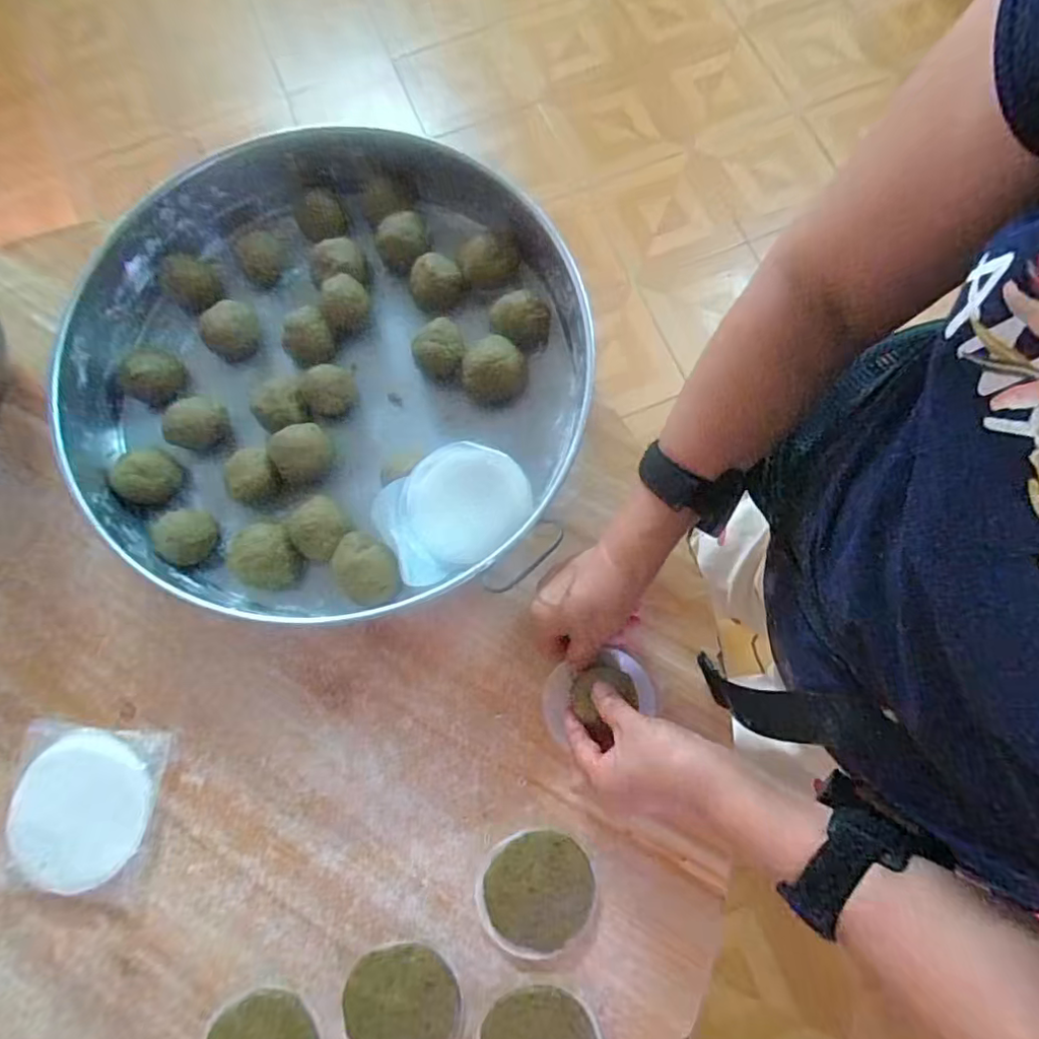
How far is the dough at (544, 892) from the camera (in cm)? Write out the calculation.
Opposite edges: (541, 829), (541, 955)
Real span ≈ 9.5 cm
Apparent span = 955 - 829 = 126 px
Focal length ≈ 580 px
Depth = focal length * real span / apparent span = 580 * 9.5 / 126 = 43.7 cm
